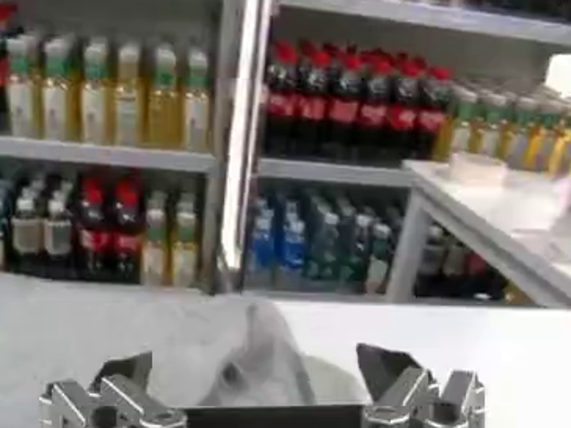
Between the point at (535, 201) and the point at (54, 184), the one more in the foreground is the point at (535, 201).
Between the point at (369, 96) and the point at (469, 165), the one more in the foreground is the point at (469, 165).
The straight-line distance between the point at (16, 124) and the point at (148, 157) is 27.9 cm.
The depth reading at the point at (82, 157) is 107.2 cm.
